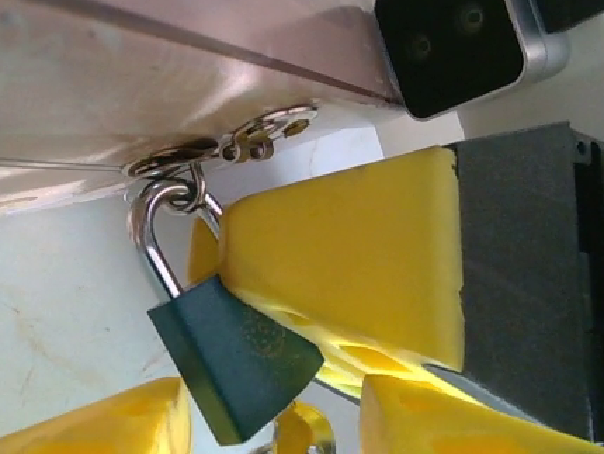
**Question:** Which is nearer in depth, the point at (346, 439) or the point at (375, 319)? Tell me briefly.
**Answer:** Going with the point at (375, 319).

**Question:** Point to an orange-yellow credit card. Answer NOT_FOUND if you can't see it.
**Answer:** NOT_FOUND

